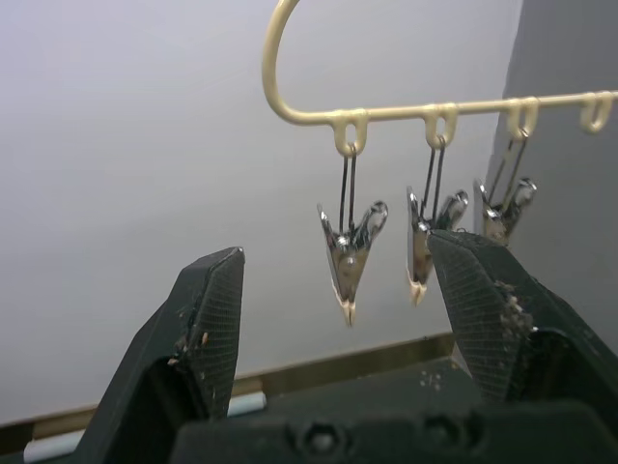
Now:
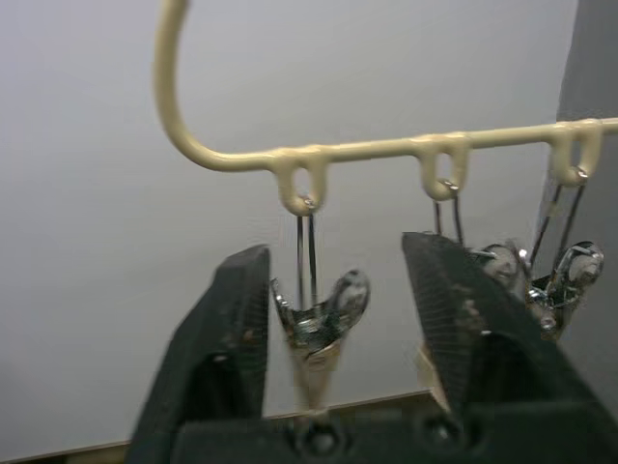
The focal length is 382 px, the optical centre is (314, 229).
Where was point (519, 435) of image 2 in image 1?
on the gripper
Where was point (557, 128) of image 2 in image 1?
[512, 102]
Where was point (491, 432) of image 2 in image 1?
on the gripper
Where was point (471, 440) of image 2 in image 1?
on the gripper
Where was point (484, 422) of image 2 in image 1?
on the gripper
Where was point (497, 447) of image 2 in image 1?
on the gripper
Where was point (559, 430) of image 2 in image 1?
on the gripper
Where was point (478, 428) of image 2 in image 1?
on the gripper
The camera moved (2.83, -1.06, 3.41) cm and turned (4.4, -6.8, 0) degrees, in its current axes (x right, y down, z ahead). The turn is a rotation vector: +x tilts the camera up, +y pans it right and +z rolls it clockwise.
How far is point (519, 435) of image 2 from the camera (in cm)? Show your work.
Same point in image 1: it moves with the camera, so can't triangulate
Depth by eye: about 5.3 cm
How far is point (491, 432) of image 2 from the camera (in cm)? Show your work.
Same point in image 1: it moves with the camera, so can't triangulate
Depth by eye: about 5.3 cm
